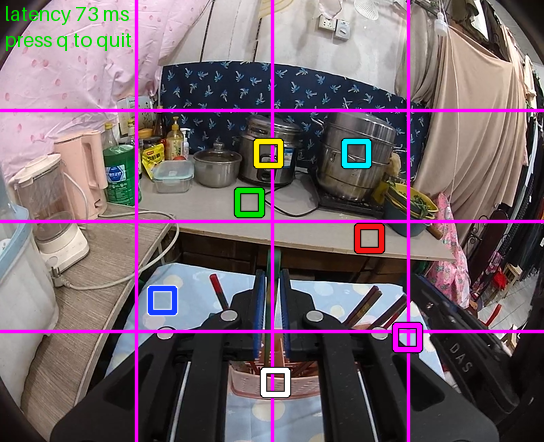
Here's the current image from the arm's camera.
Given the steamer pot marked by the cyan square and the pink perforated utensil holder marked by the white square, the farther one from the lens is the steamer pot.
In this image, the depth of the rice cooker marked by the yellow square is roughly 73 cm.
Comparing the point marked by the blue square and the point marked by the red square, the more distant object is the point marked by the red square.
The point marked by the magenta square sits 35 cm from the camera.
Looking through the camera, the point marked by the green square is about 70 cm away.
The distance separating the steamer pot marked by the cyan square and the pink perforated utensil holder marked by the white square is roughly 67 cm.
